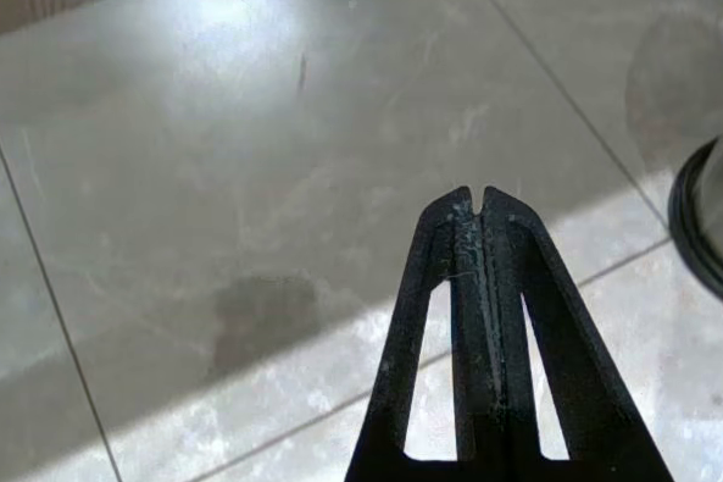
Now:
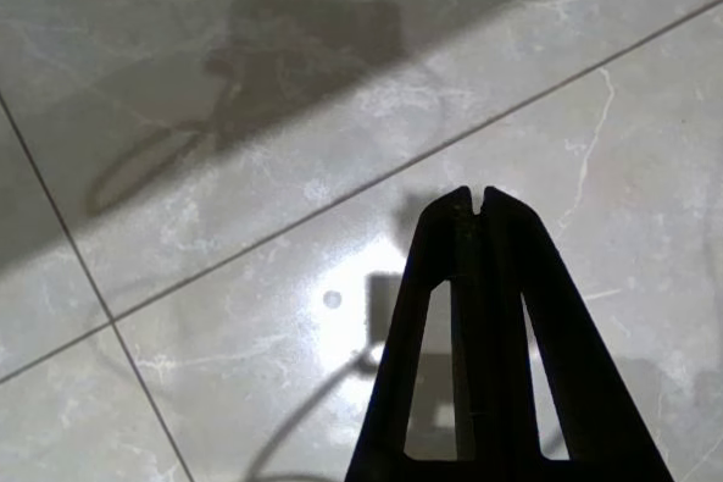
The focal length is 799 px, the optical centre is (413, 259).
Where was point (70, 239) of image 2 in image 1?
[104, 440]
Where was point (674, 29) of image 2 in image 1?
[604, 276]
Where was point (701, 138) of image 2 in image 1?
[635, 358]
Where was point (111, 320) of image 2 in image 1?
out of view
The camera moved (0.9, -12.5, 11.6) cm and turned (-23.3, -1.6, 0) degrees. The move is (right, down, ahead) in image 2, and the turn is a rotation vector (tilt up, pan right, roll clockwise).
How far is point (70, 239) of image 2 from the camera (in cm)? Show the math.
In image 1: (104, 440)
Lens distortion: small
Without the rotation = (104, 440) rotated by (23.3, 1.6, 0) degrees = (132, 110)
Shift in y = 110 - 239 = -129 px
Pixels from centre = 110 - 259 = -149 px
Depth = (focal length * move down - pixels from centre * move ahead) / shift = (799 * (-12.5) - (-149) * 11.6) / (-129) = (-9987.5 - (-1728.4)) / (-129) = -8259.1 / (-129) = 64.0 cm
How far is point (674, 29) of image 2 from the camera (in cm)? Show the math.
In image 1: (604, 276)
Lens distortion: small
Without the rotation = (604, 276) rotated by (23.3, 1.6, 0) degrees = (644, -66)
Shift in y = -66 - 29 = -95 px
Pixels from centre = -66 - 259 = -325 px
Depth = (focal length * move down - pixels from centre * move ahead) / shift = (799 * (-12.5) - (-325) * 11.6) / (-95) = (-9987.5 - (-3770)) / (-95) = -6217.5 / (-95) = 65.4 cm
